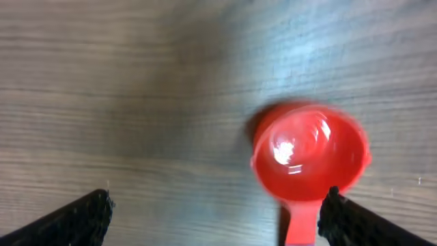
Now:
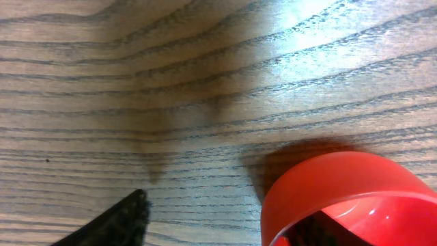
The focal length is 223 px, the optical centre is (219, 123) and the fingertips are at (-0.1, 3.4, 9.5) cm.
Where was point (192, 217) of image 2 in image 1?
[205, 155]
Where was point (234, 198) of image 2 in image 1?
[234, 139]
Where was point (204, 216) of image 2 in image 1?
[213, 155]
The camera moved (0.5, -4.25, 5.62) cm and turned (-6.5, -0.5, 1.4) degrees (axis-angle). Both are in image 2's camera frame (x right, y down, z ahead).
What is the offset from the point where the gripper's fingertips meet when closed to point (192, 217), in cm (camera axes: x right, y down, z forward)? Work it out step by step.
In image 1: (205, 155)
Lens distortion: small
Without the rotation = (205, 155) rotated by (6.5, 0.5, -1.4) degrees = (208, 130)
Shift in y = 130 − 217 = -87 px
Pixels from centre = 130 − 123 = 7 px
Depth = (focal length × move down − pixels from centre × move ahead) / shift = (223 × (-4.25) − 7 × 5.62) / (-87) = (-947.75 − 39.34) / (-87) = -987.09 / (-87) = 11.3 cm
Right of the camera = (x − centre x) × depth / focal length = (192 − 219) × 11.3 / 223 = -1.4 cm
Down from the camera = (y − centre y) × depth / focal length = (217 − 123) × 11.3 / 223 = 4.8 cm
Offset = (right, down, depth) − fingertips = (-1.4, 4.8, 11.3) − (-0.1, 3.4, 9.5) = (-1.3, 1.4, 1.8) cm
Between the fingers? no
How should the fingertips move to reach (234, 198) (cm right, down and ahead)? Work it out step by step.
In image 1: (234, 139)
Lens distortion: small
Without the rotation = (234, 139) rotated by (6.5, 0.5, -1.4) degrees = (236, 113)
Shift in y = 113 − 198 = -85 px
Pixels from centre = 113 − 123 = -10 px
Depth = (focal length × move down − pixels from centre × move ahead) / shift = (223 × (-4.25) − (-10) × 5.62) / (-85) = (-947.75 − (-56.2)) / (-85) = -891.55 / (-85) = 10.5 cm
Right of the camera = (x − centre x) × depth / focal length = (234 − 219) × 10.5 / 223 = 0.7 cm
Down from the camera = (y − centre y) × depth / focal length = (198 − 123) × 10.5 / 223 = 3.5 cm
Offset = (right, down, depth) − fingertips = (0.7, 3.5, 10.5) − (-0.1, 3.4, 9.5) = (0.8, 0.1, 1.0) cm
Between the fingers? maybe
